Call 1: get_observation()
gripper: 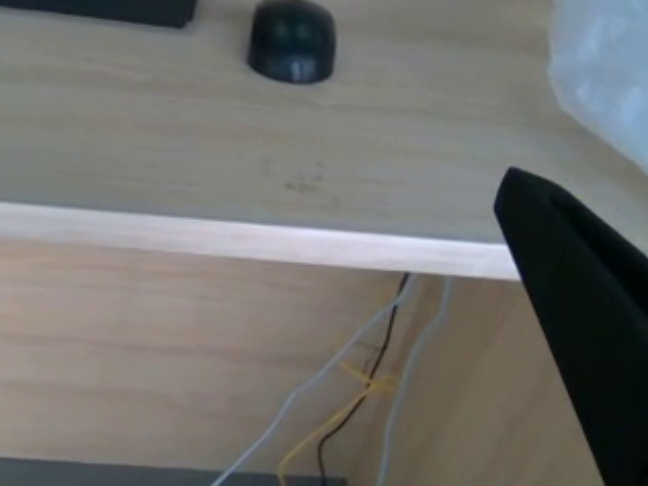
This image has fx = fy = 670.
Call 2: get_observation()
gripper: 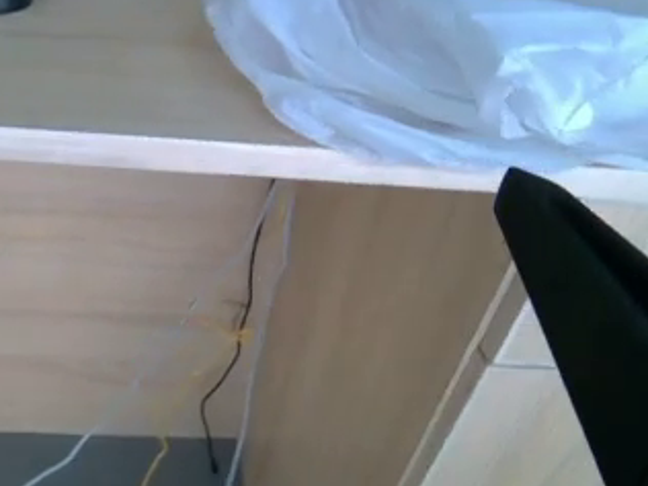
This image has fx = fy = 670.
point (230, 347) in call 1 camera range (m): 1.019
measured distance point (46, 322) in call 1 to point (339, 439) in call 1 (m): 0.530
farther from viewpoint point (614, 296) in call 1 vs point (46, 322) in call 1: point (46, 322) in call 1
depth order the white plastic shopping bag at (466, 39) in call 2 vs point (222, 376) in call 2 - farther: point (222, 376) in call 2
